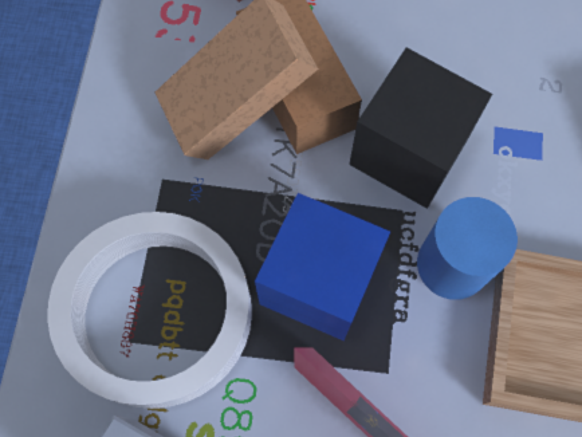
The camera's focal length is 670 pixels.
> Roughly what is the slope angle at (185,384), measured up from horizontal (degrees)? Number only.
1
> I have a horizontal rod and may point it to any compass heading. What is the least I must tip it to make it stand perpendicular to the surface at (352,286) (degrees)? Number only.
90
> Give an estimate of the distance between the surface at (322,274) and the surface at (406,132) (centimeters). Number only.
9
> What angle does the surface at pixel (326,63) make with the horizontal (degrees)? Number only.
0
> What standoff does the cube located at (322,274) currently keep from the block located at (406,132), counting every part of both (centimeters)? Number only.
4
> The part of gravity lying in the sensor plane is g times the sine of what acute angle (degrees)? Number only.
20
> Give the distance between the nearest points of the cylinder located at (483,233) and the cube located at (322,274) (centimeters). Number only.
2
